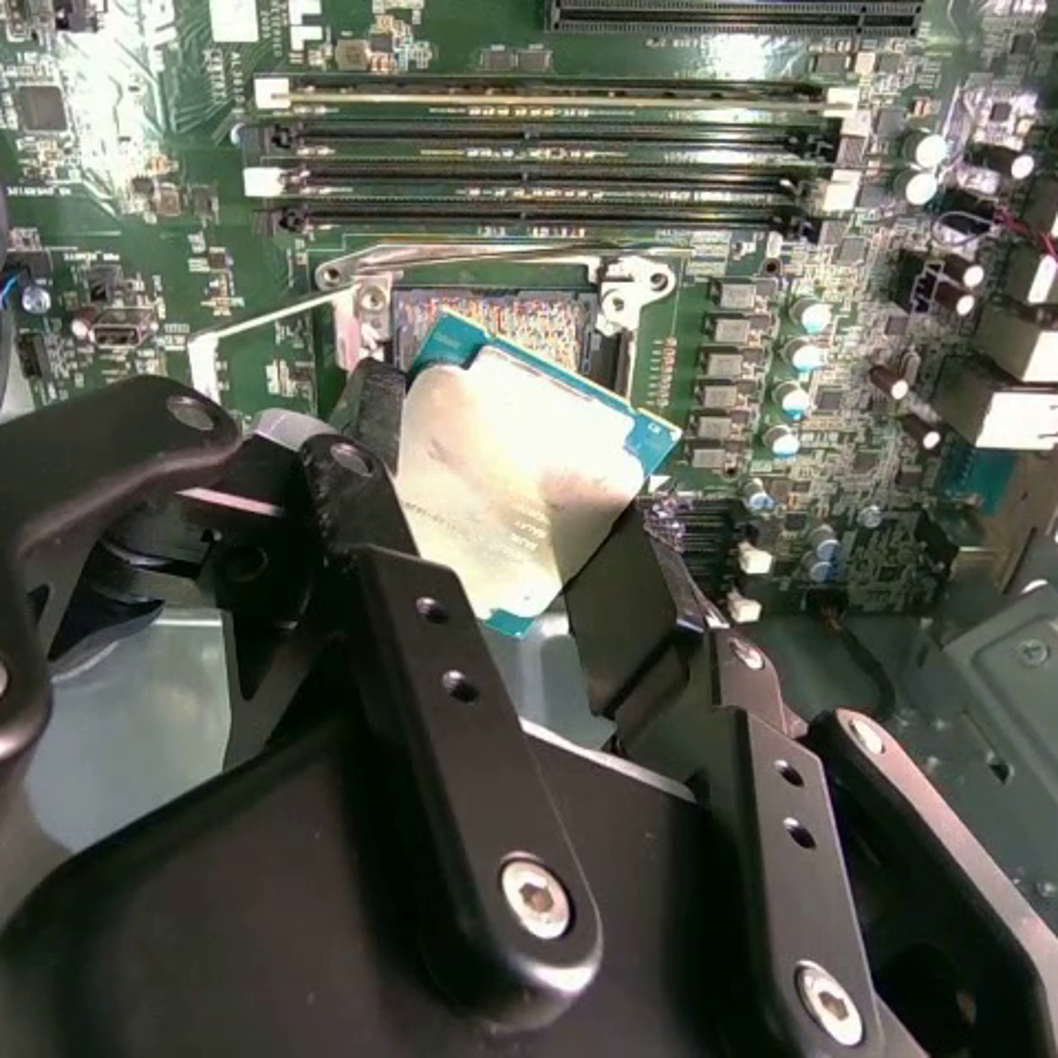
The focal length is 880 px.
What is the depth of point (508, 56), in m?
0.22
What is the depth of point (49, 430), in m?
0.09
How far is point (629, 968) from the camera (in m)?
0.07
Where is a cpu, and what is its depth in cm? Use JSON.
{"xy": [516, 497], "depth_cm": 14.4}
